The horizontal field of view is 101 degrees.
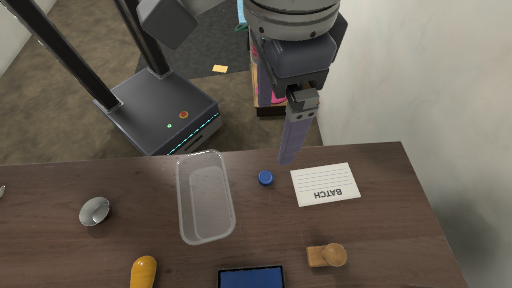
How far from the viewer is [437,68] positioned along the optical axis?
53.0 centimetres

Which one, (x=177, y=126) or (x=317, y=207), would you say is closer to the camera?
(x=317, y=207)

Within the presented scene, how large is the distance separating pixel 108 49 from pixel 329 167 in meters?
2.184

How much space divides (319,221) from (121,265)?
1.181 feet

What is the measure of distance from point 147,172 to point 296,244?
33.4 cm

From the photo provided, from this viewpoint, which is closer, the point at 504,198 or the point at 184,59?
the point at 504,198

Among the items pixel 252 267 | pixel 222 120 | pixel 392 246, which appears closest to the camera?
pixel 252 267

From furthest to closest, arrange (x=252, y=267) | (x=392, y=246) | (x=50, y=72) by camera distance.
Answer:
(x=50, y=72), (x=392, y=246), (x=252, y=267)

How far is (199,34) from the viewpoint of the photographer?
194.4 cm

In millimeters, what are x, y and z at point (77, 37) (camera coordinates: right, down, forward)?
(-1621, -967, 1929)

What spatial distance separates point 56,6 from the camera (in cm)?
218.1

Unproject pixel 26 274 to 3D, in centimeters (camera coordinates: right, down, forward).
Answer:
(-39.0, 22.2, 36.1)

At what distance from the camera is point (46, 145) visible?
1.378 meters

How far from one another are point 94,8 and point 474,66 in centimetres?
297.3

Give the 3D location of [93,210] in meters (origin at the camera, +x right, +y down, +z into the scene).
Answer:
(-0.313, 0.128, 0.410)

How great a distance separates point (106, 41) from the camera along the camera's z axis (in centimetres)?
190.1

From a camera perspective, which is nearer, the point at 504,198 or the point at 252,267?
the point at 252,267

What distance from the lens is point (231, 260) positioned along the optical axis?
1.216 ft

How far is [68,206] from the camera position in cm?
41.7

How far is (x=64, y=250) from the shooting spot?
37.9 centimetres

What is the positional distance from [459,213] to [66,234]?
0.831 metres

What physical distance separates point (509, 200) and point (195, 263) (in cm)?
58.9

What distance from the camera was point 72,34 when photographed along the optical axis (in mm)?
1951
